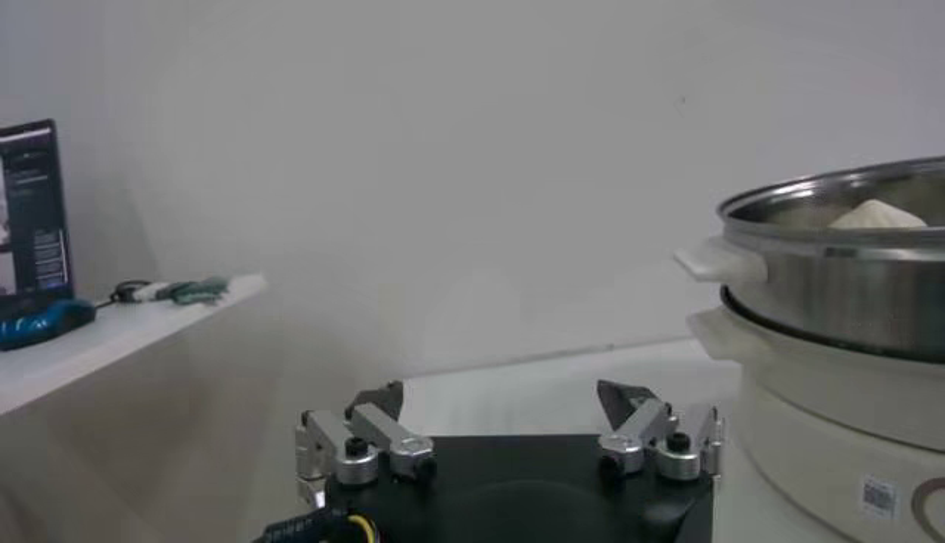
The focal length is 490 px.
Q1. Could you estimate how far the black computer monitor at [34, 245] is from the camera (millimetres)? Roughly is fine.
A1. 627 mm.

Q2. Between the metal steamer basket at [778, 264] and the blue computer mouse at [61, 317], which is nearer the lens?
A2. The metal steamer basket.

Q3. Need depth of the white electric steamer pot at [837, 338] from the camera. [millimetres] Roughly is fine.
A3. 289 mm.

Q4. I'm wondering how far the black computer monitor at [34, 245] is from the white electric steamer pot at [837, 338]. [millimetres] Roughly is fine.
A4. 867 mm.

